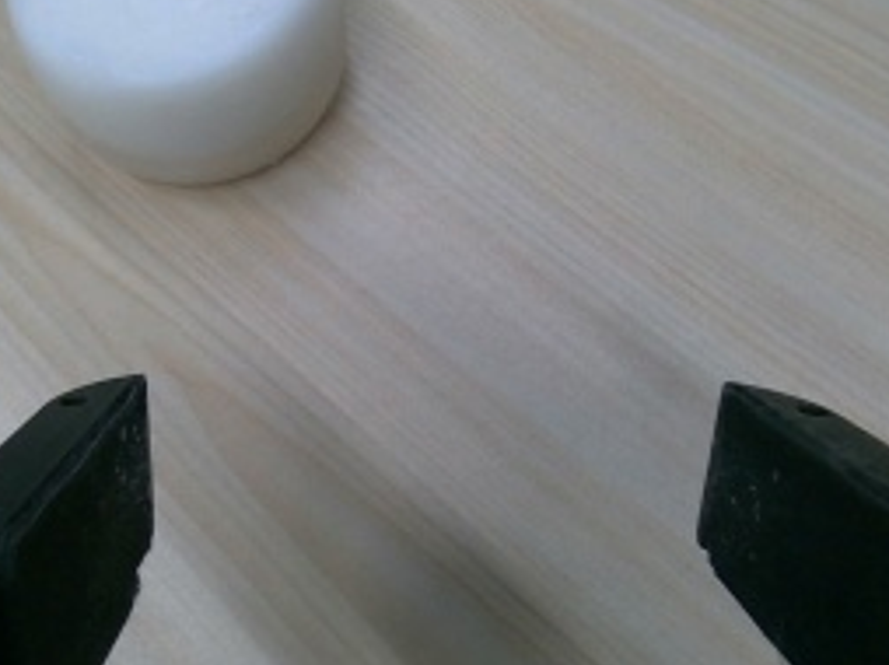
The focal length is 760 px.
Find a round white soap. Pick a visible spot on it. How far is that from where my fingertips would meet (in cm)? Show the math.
Where the fingertips would meet: pixel (412, 408), depth ≈ 11.2 cm
Round white soap: pixel (180, 36), depth ≈ 13.7 cm
Ahead = object depth - fingertip depth = 13.7 - 11.2 = 2.5 cm
Right of the fingertips ≈ -4.0 cm
Down from the fingertips ≈ -6.6 cm
Distance = sqrt(ahead^2 + right^2 + down^2) = sqrt(2.5^2 + (-4.0)^2 + (-6.6)^2) = 8.1 cm
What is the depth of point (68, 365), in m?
0.159
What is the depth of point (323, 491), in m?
0.150
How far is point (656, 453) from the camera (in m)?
0.149
